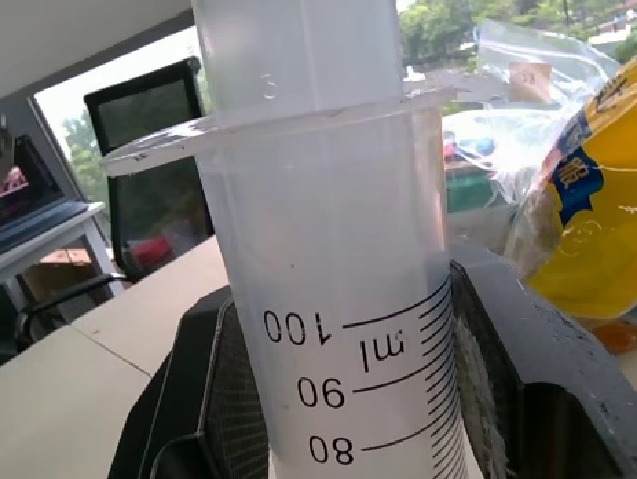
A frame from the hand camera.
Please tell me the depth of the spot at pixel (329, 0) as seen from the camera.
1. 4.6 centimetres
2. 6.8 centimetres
2
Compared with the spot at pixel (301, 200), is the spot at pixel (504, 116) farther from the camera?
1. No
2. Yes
2
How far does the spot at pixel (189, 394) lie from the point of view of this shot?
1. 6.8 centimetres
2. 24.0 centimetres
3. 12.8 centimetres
1
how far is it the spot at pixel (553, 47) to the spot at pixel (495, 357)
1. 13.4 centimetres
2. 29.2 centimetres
2
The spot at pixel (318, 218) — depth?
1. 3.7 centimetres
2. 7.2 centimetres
2
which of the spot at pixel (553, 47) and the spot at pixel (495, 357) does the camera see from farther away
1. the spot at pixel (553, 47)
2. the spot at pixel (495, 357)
1
